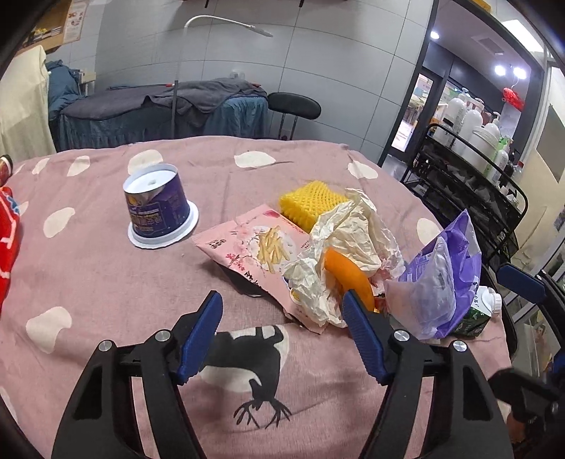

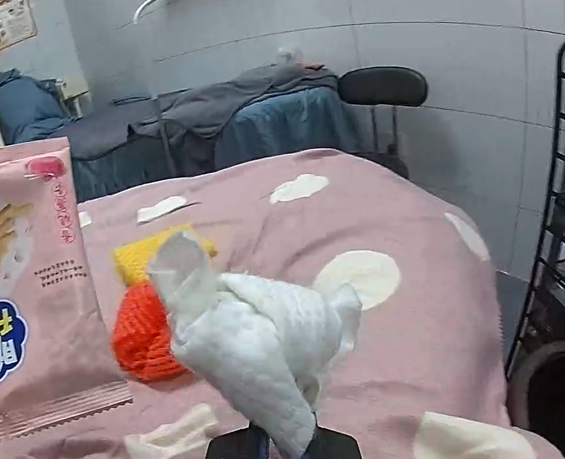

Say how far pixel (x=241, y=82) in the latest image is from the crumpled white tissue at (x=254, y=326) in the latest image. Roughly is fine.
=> Roughly 116 cm in a straight line.
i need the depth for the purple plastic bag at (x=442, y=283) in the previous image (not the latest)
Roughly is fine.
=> Roughly 13 cm.
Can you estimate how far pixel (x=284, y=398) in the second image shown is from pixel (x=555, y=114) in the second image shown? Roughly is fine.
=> Approximately 69 cm.
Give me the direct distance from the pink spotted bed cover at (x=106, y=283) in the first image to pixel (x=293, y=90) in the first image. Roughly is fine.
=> Close to 134 cm.
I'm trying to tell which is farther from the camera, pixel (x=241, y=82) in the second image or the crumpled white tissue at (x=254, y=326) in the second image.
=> Pixel (x=241, y=82) in the second image lies farther out.
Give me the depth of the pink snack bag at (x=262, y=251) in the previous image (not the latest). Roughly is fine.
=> Around 19 cm.
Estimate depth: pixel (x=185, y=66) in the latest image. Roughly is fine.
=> It's 195 cm away.
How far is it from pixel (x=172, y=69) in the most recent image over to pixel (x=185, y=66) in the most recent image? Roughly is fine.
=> Best guess: 13 cm.
